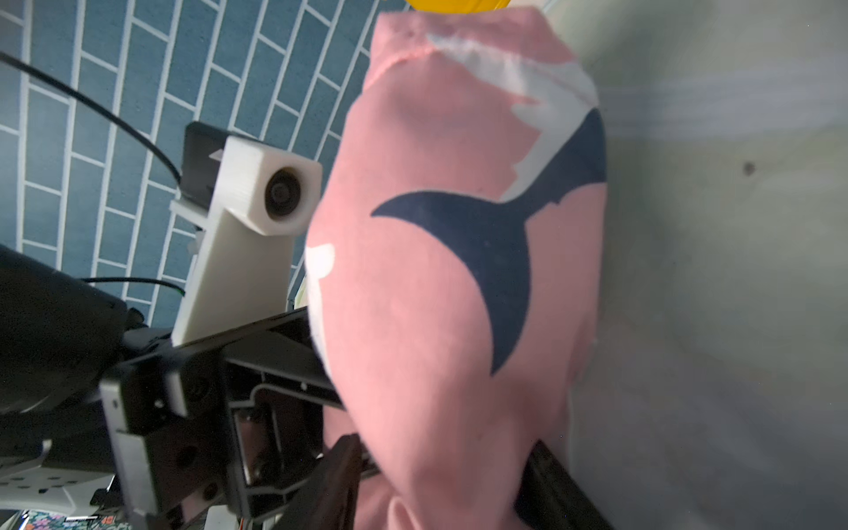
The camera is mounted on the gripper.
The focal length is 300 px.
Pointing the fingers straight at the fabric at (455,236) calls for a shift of 0.005 m right and 0.067 m up.
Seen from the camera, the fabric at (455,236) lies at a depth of 0.060 m.
